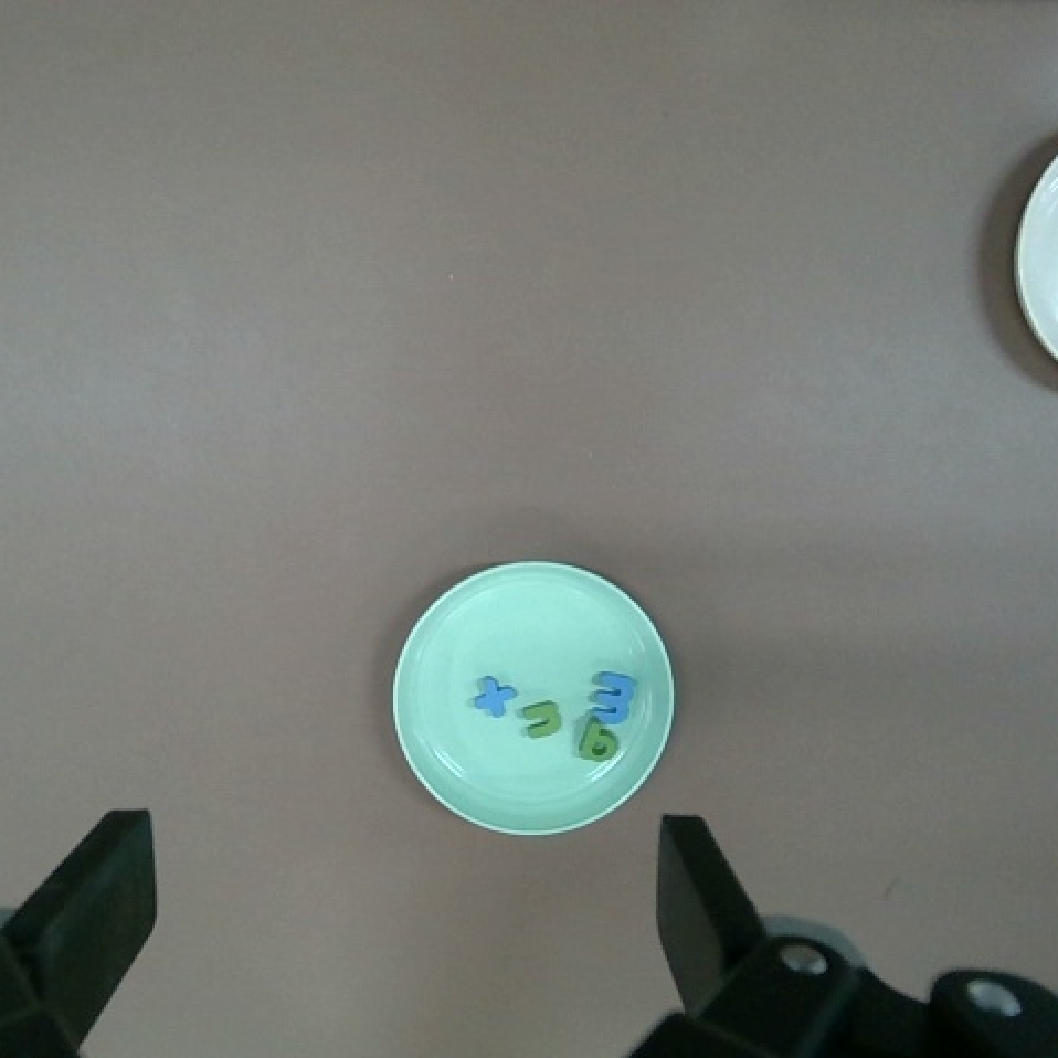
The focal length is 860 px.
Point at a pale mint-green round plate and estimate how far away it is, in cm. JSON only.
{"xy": [537, 628], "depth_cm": 62.7}
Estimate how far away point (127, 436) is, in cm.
61.1
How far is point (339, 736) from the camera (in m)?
0.636
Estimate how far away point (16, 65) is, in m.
0.583
